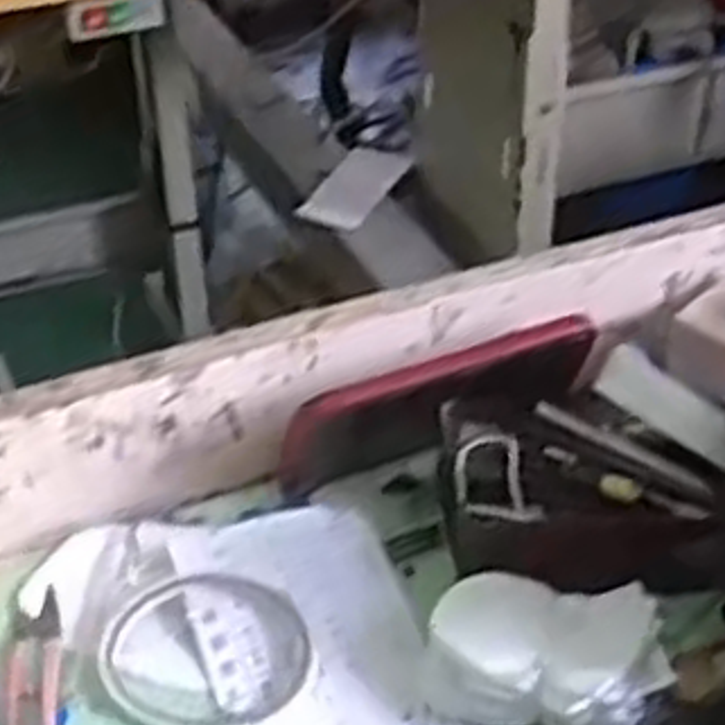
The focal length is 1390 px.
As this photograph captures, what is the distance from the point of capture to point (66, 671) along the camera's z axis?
594mm

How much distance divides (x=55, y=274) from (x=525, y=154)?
66.6cm

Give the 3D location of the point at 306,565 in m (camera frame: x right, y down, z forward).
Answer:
(-0.026, 0.092, 0.627)

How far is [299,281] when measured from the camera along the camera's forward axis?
78.51 inches

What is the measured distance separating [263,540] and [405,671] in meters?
0.098

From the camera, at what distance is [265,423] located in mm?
667

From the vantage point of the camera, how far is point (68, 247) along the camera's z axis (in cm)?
189.4

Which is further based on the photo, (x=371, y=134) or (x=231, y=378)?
(x=371, y=134)

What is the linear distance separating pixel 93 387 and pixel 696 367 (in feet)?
0.987

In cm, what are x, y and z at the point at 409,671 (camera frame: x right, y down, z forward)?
(2.0, 13.1, 58.7)

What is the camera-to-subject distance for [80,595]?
62.9 centimetres

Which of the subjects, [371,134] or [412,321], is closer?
[412,321]

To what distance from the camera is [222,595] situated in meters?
0.618

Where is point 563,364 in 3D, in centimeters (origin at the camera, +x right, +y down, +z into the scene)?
(9.9, 0.1, 68.9)

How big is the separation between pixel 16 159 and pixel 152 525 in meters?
1.261

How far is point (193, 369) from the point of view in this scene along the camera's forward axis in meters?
0.639

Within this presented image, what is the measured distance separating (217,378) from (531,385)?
0.512 feet

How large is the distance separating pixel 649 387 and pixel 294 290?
4.506 feet

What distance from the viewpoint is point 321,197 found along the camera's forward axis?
6.113 feet

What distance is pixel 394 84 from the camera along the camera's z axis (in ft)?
8.637
